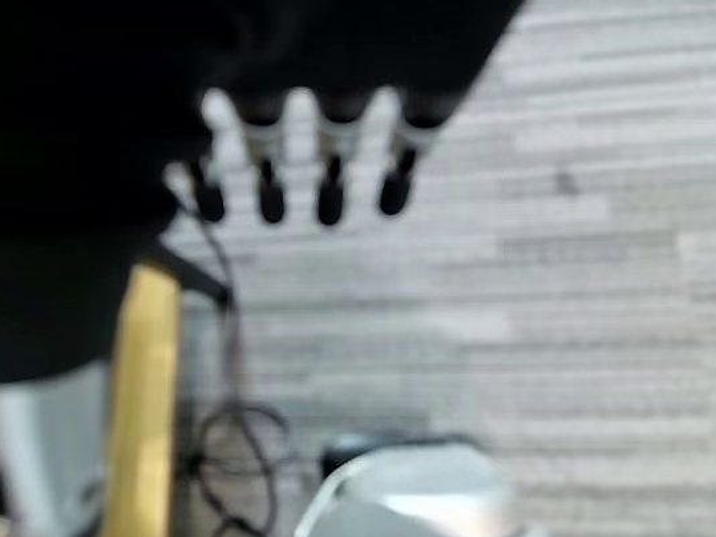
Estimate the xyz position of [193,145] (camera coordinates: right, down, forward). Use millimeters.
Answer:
(-27, -20, 67)

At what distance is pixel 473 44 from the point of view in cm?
8.3

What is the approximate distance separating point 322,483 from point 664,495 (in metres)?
0.384

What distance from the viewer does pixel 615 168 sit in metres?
0.597

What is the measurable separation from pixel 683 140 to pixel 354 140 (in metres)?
0.637

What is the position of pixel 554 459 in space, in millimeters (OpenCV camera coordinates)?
(226, 222, 507)

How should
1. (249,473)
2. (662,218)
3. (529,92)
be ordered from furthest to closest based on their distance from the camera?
(529,92) → (662,218) → (249,473)

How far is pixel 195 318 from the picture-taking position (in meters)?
0.574

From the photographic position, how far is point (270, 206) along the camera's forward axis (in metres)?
0.166

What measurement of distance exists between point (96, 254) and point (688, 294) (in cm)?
65.5

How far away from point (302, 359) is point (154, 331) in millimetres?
190

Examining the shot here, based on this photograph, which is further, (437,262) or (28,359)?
(437,262)

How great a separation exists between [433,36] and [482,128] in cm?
59.2

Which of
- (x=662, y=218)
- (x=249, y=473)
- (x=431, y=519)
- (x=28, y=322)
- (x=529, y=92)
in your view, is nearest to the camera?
(x=28, y=322)

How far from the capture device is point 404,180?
5.93 inches

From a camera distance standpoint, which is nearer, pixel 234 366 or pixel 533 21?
pixel 234 366

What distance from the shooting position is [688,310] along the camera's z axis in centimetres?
54.6

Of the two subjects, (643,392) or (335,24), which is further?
(643,392)

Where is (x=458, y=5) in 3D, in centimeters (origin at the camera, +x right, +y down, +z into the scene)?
(1.6, -4.3, 7.3)

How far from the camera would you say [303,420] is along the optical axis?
52.9 cm

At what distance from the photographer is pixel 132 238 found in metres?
0.069

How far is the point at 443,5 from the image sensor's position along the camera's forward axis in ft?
0.237

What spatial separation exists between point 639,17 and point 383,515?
748 millimetres
